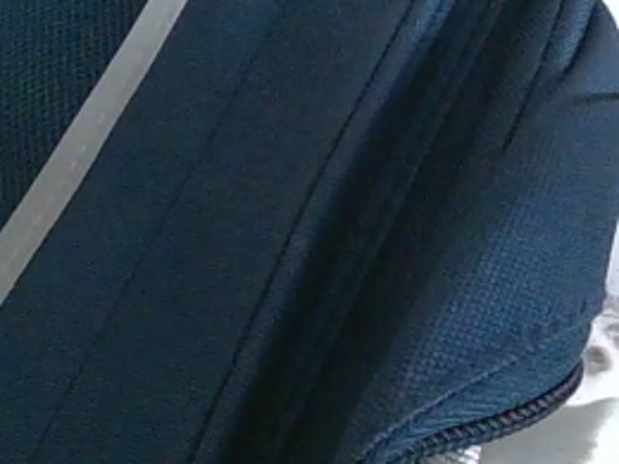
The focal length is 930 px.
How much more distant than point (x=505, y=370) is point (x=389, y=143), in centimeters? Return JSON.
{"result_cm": 3.5}
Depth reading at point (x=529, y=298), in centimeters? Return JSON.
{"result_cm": 11.0}
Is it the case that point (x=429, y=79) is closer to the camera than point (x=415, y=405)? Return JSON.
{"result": false}
